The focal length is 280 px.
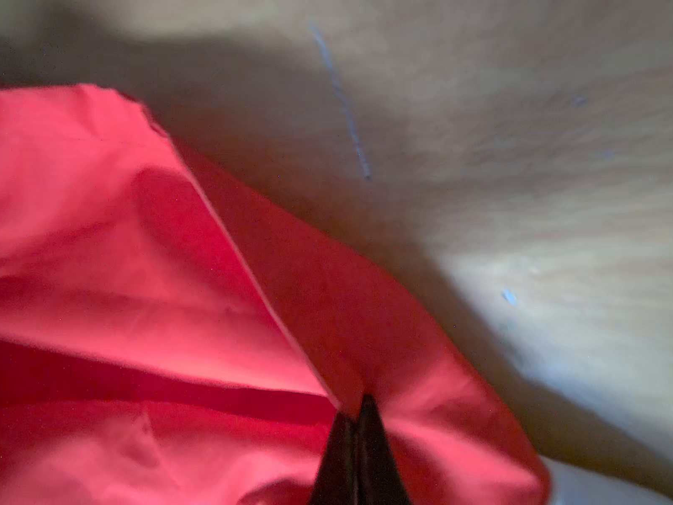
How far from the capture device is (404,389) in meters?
0.097

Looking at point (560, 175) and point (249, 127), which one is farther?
point (249, 127)

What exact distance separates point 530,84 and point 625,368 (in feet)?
0.346

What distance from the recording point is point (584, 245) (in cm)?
9.4

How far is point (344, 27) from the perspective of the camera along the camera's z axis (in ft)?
0.323

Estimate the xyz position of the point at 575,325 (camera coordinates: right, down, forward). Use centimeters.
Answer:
(9.1, 2.6, 10.3)

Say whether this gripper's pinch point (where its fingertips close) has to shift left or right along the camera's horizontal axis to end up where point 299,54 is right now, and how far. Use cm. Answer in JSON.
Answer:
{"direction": "left", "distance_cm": 1.9}

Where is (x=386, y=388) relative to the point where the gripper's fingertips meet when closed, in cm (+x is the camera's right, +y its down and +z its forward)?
(1.2, -0.6, 0.1)

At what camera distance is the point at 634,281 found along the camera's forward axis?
3.65 inches

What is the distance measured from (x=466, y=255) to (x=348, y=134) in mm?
64

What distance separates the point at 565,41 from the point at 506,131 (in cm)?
2.7

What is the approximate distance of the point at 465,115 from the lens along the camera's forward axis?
0.310ft

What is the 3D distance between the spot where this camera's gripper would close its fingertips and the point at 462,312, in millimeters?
58

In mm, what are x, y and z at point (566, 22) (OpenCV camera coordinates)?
(69, -65, 80)

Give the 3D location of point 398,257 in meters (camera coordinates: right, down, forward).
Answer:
(0.027, 0.002, 0.116)

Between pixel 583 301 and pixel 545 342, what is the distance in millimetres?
20

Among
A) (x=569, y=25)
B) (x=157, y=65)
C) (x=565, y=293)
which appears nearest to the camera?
(x=569, y=25)

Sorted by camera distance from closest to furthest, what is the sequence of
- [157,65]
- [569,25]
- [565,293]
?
[569,25], [565,293], [157,65]

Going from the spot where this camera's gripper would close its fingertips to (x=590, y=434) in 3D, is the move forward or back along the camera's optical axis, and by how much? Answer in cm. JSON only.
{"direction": "forward", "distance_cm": 1.8}

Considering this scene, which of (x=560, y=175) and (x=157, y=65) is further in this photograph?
(x=157, y=65)

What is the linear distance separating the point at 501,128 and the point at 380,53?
0.158 feet

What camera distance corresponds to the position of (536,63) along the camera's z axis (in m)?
0.085

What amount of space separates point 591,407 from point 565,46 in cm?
12.7

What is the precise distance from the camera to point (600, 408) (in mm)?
109

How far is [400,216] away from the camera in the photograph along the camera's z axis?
0.365 feet

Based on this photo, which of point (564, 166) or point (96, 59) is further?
point (96, 59)

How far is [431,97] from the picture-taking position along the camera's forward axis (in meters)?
0.096
